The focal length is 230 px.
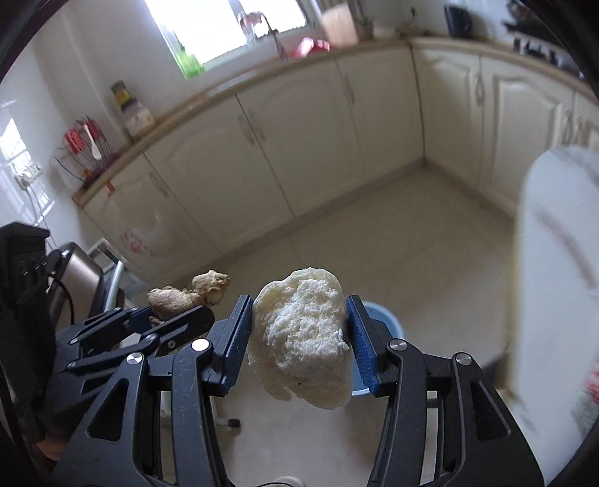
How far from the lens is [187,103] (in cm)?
111.8

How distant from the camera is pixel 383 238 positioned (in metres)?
1.02

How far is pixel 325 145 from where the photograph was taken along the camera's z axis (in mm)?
988

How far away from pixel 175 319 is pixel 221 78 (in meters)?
1.45

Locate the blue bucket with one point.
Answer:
[385,318]

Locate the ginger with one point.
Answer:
(187, 294)

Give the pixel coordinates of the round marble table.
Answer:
[553, 262]

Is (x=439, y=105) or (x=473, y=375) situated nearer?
(x=473, y=375)

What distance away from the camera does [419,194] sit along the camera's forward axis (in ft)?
3.64

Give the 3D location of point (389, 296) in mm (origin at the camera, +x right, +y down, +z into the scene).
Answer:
(357, 208, 826)

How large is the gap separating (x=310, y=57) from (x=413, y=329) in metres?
1.09

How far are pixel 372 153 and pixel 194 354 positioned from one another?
1.22 meters

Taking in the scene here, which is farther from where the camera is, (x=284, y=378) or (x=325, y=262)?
(x=325, y=262)

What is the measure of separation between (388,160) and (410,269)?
62.8 cm

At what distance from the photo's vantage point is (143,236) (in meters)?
0.96

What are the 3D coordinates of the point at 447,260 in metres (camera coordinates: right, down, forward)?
(0.624, 0.075, 0.818)

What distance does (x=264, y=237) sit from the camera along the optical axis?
1.23 meters

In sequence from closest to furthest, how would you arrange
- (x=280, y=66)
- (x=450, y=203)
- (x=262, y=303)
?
(x=262, y=303), (x=280, y=66), (x=450, y=203)

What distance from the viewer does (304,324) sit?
0.327 ft

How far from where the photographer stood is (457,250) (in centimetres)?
82.3
